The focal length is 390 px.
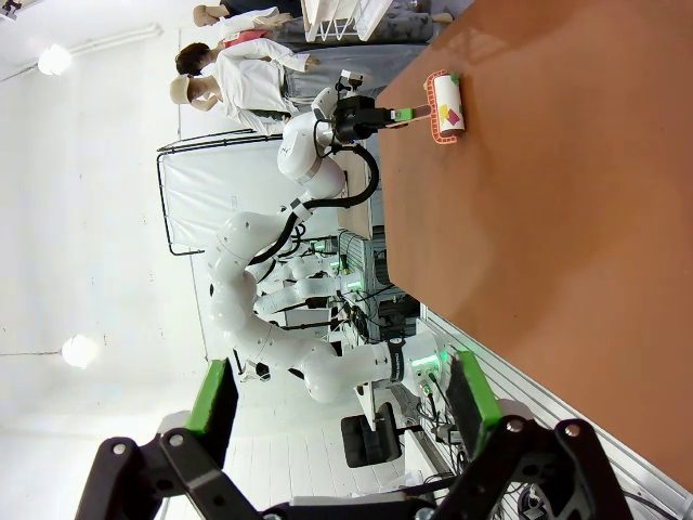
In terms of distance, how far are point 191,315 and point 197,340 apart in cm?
26.6

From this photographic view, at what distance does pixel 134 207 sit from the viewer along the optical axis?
133.80 inches

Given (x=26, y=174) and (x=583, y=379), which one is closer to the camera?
(x=583, y=379)

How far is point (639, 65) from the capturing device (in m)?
0.261

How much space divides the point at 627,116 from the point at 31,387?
523.7cm

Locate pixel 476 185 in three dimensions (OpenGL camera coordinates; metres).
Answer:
(0.225, 0.142, -0.644)

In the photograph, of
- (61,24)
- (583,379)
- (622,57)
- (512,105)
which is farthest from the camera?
(61,24)

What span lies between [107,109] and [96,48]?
77.0 cm

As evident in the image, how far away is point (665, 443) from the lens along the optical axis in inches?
10.43

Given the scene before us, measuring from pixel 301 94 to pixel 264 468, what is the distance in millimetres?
3311

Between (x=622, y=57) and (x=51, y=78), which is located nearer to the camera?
(x=622, y=57)

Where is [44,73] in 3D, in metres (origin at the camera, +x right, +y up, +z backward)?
(-3.226, 2.075, -2.896)

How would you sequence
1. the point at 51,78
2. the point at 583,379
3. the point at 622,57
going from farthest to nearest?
the point at 51,78 → the point at 583,379 → the point at 622,57

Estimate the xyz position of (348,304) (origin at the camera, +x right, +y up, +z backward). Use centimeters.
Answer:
(0.6, -26.9, -282.1)

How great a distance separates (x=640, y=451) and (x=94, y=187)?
422.6cm

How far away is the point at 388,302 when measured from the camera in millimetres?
2557

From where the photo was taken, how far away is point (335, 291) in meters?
2.882

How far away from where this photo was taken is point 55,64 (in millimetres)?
2927

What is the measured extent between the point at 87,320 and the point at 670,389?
442.6cm

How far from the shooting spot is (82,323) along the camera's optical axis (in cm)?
345.4

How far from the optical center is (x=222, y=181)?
3.343 metres

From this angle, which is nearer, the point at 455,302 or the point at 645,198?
the point at 645,198

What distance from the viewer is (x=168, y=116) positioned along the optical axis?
10.852ft
